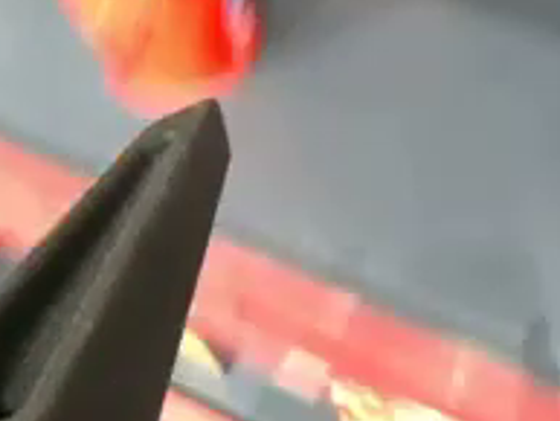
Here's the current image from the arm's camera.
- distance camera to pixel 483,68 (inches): 16.1
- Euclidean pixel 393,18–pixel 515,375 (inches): 7.1
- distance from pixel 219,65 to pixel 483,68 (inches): 4.4
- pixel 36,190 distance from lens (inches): 17.1
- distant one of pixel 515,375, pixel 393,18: pixel 393,18
